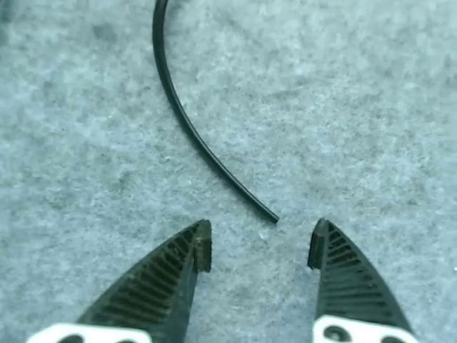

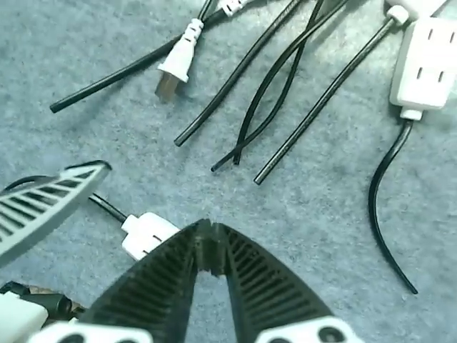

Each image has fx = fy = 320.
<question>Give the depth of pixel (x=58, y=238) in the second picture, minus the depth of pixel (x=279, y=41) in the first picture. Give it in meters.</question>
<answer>0.110</answer>
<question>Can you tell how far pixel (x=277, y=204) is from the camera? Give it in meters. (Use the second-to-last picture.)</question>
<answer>0.132</answer>
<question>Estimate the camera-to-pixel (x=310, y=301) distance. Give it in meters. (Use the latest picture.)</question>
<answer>0.088</answer>
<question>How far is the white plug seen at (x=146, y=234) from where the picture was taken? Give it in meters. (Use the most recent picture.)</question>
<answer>0.214</answer>
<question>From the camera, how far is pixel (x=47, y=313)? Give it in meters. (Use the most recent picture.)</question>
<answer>0.228</answer>
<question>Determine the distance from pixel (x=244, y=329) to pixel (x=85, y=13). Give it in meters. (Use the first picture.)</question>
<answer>0.139</answer>
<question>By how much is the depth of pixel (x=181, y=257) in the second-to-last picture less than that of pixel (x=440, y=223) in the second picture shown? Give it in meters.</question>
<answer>0.111</answer>
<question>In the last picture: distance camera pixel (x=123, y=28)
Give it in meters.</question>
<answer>0.215</answer>
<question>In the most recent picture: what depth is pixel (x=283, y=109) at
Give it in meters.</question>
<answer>0.214</answer>
